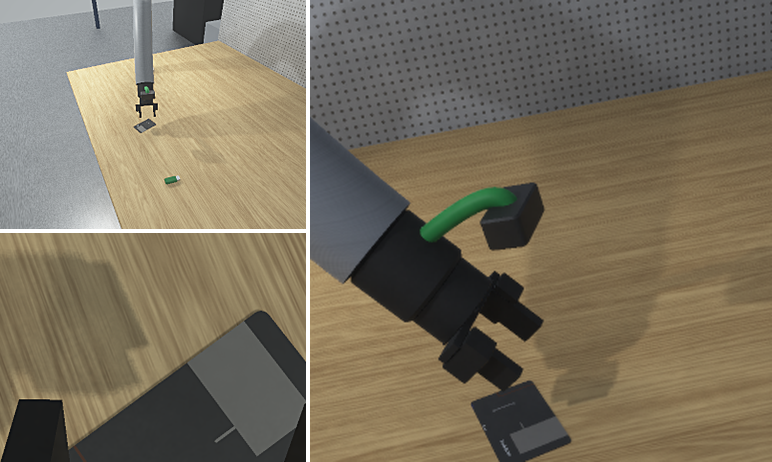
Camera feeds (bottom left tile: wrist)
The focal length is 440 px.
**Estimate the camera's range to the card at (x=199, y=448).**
149 mm

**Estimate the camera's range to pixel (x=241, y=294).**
154 mm

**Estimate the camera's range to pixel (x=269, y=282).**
154 mm

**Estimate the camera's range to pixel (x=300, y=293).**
154 mm

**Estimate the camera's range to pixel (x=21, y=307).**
154 mm

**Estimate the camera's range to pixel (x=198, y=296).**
154 mm

